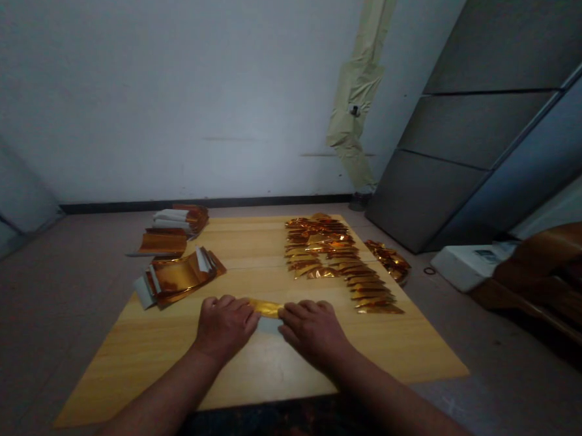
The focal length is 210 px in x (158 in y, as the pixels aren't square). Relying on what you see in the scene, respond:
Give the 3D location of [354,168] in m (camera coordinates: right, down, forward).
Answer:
(0.535, -0.559, 1.767)

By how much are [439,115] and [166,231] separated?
1455 mm

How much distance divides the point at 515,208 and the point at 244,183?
1.70 m

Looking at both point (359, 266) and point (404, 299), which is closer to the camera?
point (404, 299)

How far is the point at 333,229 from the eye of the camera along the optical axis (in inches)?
26.87

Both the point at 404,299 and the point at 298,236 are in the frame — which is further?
the point at 298,236

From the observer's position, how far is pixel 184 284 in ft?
1.41

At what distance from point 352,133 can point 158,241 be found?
1.52m

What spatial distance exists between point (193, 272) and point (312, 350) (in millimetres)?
312

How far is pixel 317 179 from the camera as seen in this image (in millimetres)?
1732

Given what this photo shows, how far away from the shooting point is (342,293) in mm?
462

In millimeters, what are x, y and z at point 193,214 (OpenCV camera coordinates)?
(-311, -16, 635)

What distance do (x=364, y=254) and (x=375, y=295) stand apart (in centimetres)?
15.8

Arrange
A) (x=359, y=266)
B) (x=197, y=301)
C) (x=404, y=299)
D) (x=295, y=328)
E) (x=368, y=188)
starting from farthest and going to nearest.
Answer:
(x=368, y=188) → (x=359, y=266) → (x=404, y=299) → (x=197, y=301) → (x=295, y=328)

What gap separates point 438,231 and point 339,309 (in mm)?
1084

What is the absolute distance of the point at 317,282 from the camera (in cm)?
48.7

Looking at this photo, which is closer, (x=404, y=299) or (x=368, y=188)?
(x=404, y=299)

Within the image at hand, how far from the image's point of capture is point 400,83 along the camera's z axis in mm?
1331

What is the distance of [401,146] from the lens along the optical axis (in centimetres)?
124.5

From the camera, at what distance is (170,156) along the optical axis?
1437 millimetres

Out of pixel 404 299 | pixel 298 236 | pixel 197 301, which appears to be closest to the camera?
pixel 197 301

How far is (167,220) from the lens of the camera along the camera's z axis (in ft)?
1.86

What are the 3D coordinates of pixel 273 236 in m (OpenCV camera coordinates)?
(-0.058, 0.079, 0.671)
